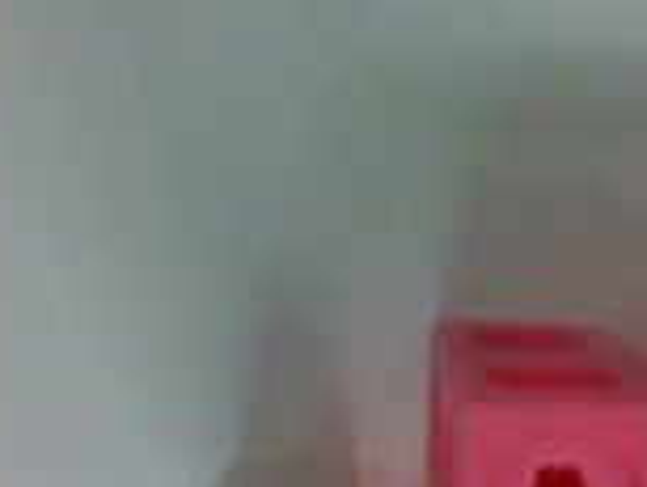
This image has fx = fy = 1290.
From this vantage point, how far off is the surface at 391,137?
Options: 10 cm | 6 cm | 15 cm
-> 15 cm
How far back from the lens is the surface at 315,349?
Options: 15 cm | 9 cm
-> 15 cm
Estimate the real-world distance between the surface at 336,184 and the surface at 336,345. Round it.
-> 2 cm
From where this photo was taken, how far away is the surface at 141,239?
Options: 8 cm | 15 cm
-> 15 cm
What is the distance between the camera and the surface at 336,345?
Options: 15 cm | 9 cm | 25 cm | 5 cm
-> 15 cm
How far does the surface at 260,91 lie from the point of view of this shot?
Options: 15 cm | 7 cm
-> 15 cm
